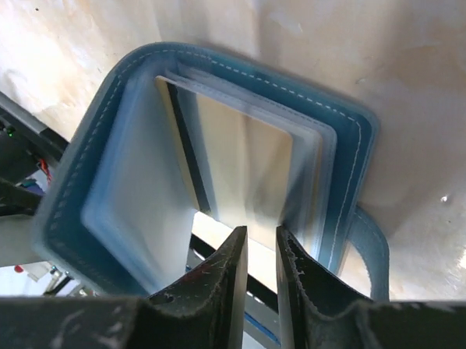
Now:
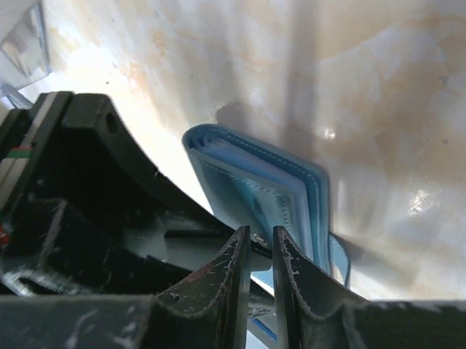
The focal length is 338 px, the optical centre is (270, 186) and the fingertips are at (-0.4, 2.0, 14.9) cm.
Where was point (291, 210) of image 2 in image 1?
[310, 175]
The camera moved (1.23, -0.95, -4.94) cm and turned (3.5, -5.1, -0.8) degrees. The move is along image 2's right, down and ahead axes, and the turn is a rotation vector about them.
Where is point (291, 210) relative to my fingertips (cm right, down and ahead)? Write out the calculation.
In image 1: (310, 175)
Lens distortion: small
Corrected for the turn = (310, 175) rotated by (-3.5, 5.1, 0.8) degrees = (341, 196)
Parallax in x = 341 - 291 = 50 px
Pixels from centre = 341 - 270 = 71 px
Depth = (focal length * move right - pixels from centre * move ahead) / parallax = (338 * 1.23 - 71 * (-4.94)) / 50 = (415.74 - (-350.74)) / 50 = 766.48 / 50 = 15.3 cm
Right of the camera = (x - centre x) * depth / focal length = (291 - 270) * 15.3 / 338 = 1.0 cm
Down from the camera = (y - centre y) * depth / focal length = (210 - 186) * 15.3 / 338 = 1.1 cm
Offset = (right, down, depth) - fingertips = (1.0, 1.1, 15.3) - (-0.4, 2.0, 14.9) = (1.4, -0.9, 0.4) cm
Would closing now pinch that exact spot? maybe
